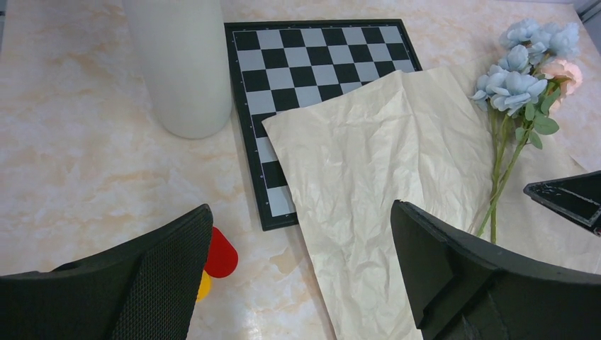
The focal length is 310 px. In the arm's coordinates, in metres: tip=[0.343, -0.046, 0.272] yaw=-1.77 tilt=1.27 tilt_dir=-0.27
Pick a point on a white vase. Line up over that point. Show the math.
White vase: pixel (176, 26)
Spot straight below the gripper: (263, 262)
Error right in the image ≈ -0.093 m
Error up in the image ≈ 0.157 m
Image right, in the arm's axes = (cos(yaw), sin(yaw)) = (cos(-1.77), sin(-1.77)) = (-0.198, -0.980)
Image up, in the arm's axes = (-sin(yaw), cos(yaw)) = (0.980, -0.198)
Move = error right * image right + error up * image up = -0.093 * (-0.198, -0.980) + 0.157 * (0.980, -0.198) = (0.172, 0.060) m
Goal = tip + move = (0.343, -0.046) + (0.172, 0.060) = (0.515, 0.014) m
Distance to move = sqrt(0.172^2 + 0.060^2) = 0.182 m
Already lined up (within 0.02 m)? 0.182 >= 0.02, so no
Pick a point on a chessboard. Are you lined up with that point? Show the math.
Chessboard: pixel (301, 61)
Spot straight below the gripper: (263, 262)
Error right in the image ≈ 0.039 m
Error up in the image ≈ 0.292 m
Image right, in the arm's axes = (cos(yaw), sin(yaw)) = (cos(-1.77), sin(-1.77)) = (-0.198, -0.980)
Image up, in the arm's axes = (-sin(yaw), cos(yaw)) = (0.980, -0.198)
Move = error right * image right + error up * image up = 0.039 * (-0.198, -0.980) + 0.292 * (0.980, -0.198) = (0.278, -0.096) m
Goal = tip + move = (0.343, -0.046) + (0.278, -0.096) = (0.621, -0.142) m
Distance to move = sqrt(0.278^2 + (-0.096)^2) = 0.294 m
Lined up (within 0.02 m)? 0.294 >= 0.02, so no
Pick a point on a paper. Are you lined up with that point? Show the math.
Paper: pixel (391, 142)
Spot straight below the gripper: (263, 262)
Error right in the image ≈ 0.158 m
Error up in the image ≈ 0.153 m
Image right, in the arm's axes = (cos(yaw), sin(yaw)) = (cos(-1.77), sin(-1.77)) = (-0.198, -0.980)
Image up, in the arm's axes = (-sin(yaw), cos(yaw)) = (0.980, -0.198)
Move = error right * image right + error up * image up = 0.158 * (-0.198, -0.980) + 0.153 * (0.980, -0.198) = (0.119, -0.185) m
Goal = tip + move = (0.343, -0.046) + (0.119, -0.185) = (0.462, -0.231) m
Distance to move = sqrt(0.119^2 + (-0.185)^2) = 0.220 m
Lined up (within 0.02 m)? 0.220 >= 0.02, so no
